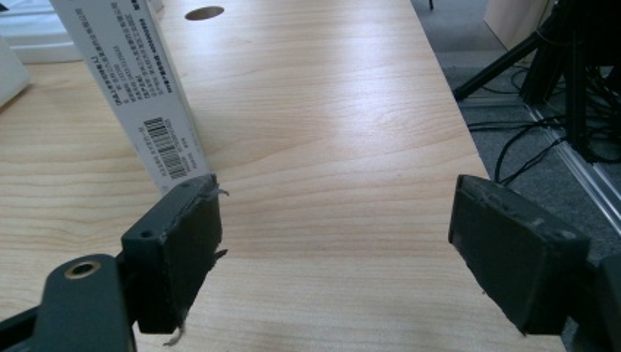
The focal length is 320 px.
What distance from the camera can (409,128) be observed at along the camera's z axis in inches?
7.79

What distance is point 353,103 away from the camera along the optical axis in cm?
22.3

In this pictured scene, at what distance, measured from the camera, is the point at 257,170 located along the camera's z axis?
0.184m

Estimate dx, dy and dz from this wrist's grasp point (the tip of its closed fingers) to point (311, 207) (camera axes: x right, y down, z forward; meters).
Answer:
(-0.008, 0.009, 0.048)

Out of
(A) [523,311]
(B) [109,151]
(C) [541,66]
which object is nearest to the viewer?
(A) [523,311]

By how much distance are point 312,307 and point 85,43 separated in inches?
5.18

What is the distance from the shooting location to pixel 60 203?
180mm

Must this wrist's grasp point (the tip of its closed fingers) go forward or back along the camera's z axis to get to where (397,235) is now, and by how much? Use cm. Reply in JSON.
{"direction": "forward", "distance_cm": 3.2}

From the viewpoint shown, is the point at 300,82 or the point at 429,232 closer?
the point at 429,232

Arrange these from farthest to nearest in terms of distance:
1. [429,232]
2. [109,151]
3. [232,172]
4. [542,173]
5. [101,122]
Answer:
[542,173]
[101,122]
[109,151]
[232,172]
[429,232]

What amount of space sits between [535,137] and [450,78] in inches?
17.12

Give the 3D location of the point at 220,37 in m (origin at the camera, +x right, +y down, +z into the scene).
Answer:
(-0.094, -0.146, 0.334)

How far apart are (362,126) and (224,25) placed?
24.6 centimetres

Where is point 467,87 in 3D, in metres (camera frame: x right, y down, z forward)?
(0.586, -0.327, 1.175)

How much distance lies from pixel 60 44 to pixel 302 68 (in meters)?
0.252

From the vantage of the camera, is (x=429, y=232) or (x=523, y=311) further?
(x=429, y=232)

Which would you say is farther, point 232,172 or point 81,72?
point 81,72

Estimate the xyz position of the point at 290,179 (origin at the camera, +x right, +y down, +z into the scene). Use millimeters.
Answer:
(-11, 2, 176)

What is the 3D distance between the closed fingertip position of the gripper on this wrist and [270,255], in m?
0.050

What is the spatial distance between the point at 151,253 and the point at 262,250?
8.4 centimetres

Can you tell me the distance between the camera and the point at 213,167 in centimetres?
18.9

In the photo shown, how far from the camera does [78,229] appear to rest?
16.5 cm

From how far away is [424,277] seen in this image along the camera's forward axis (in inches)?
5.06

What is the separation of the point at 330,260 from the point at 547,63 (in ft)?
4.151

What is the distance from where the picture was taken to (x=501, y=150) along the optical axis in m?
1.029

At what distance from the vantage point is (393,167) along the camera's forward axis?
0.572 ft

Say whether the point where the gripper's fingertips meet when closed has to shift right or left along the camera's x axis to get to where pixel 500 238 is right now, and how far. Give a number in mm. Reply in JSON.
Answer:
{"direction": "right", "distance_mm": 35}
